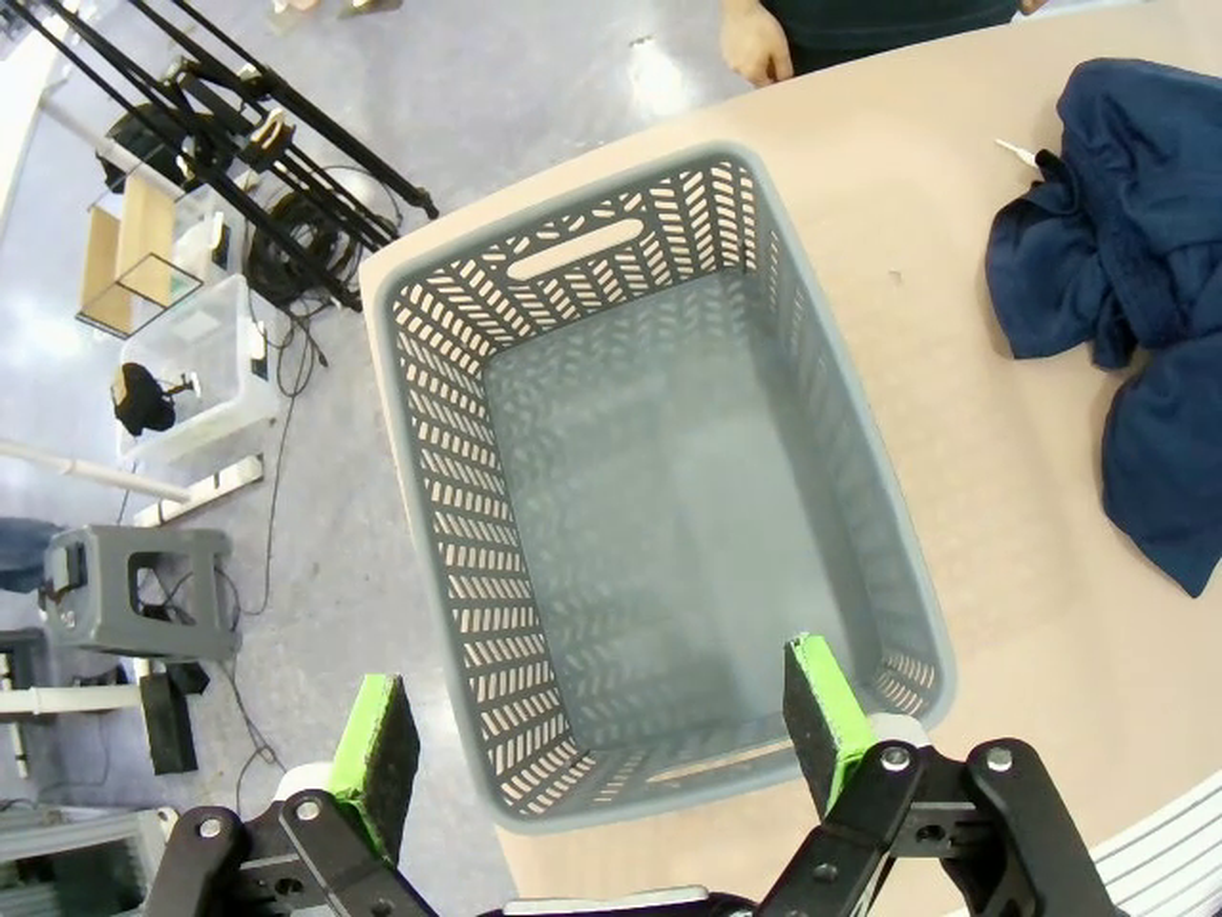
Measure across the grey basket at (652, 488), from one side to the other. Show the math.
Actual span ≈ 21.9 cm
Edges: (428, 570), (869, 420)
Apparent span = √((869 − 428)² + (570 − 420)²) = 466 px
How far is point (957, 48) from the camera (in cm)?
43.9
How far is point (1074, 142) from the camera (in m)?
0.349
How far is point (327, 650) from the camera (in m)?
1.462
